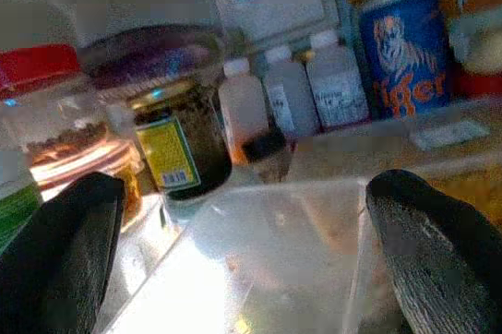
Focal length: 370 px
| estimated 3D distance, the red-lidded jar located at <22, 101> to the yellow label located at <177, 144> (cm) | 11.9 |
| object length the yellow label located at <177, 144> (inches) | 2.1 |
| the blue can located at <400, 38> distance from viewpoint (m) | 0.297 |
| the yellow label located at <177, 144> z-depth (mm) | 271 |
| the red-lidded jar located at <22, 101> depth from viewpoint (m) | 0.274 |
